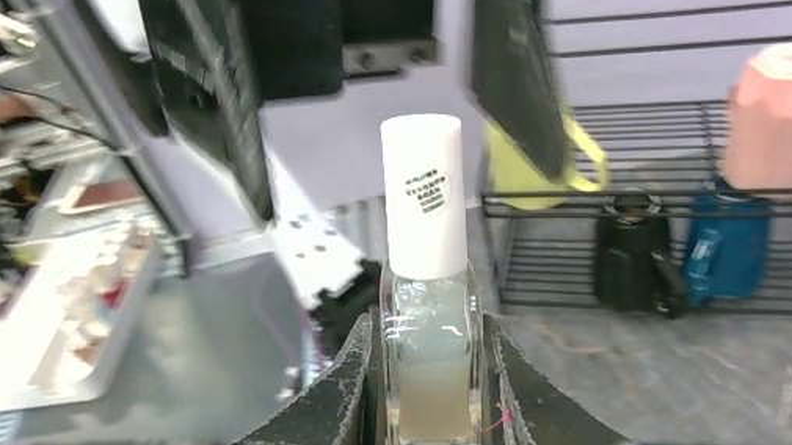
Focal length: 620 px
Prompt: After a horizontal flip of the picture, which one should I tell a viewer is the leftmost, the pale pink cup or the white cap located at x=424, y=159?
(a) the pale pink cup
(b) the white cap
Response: (a) the pale pink cup

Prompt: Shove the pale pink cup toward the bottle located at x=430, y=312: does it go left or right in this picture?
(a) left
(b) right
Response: (a) left

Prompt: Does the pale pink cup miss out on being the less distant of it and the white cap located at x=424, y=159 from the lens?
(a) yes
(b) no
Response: (a) yes

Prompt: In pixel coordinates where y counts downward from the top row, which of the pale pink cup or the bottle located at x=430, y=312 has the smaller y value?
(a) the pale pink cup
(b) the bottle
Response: (a) the pale pink cup

